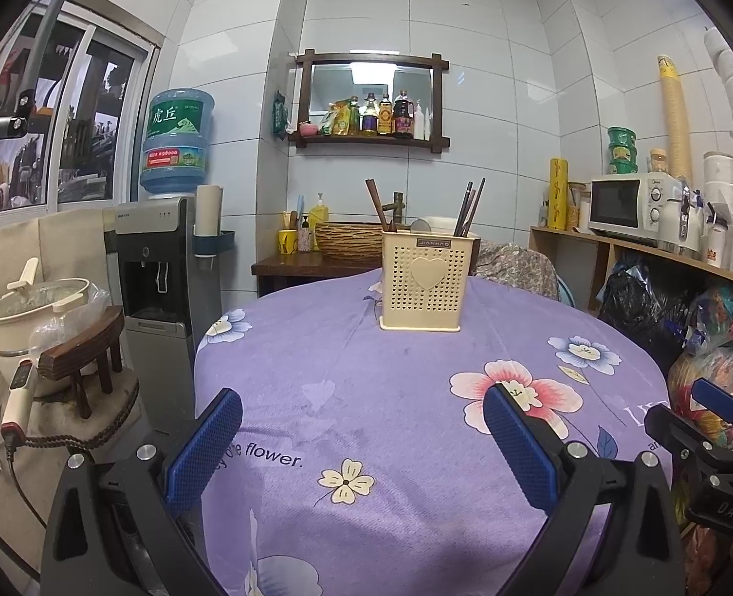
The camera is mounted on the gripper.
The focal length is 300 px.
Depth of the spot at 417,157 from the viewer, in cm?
It's 134.0 centimetres away.
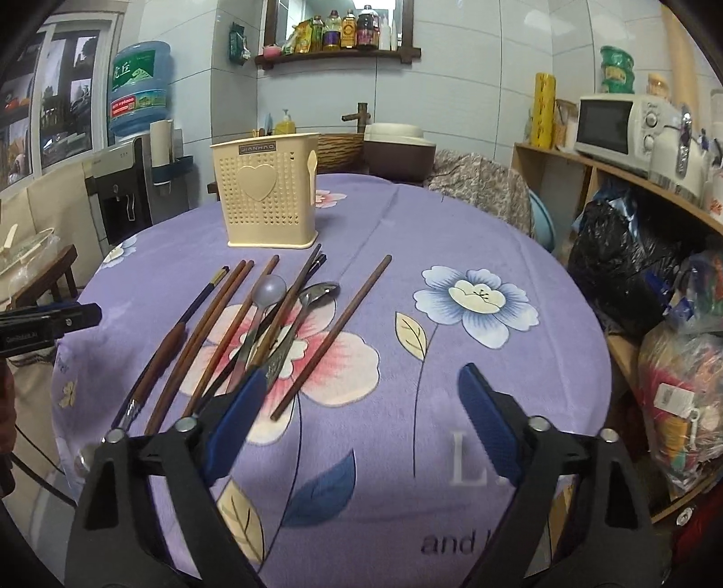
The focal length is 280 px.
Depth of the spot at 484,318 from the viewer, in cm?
It's 25.4 centimetres away.
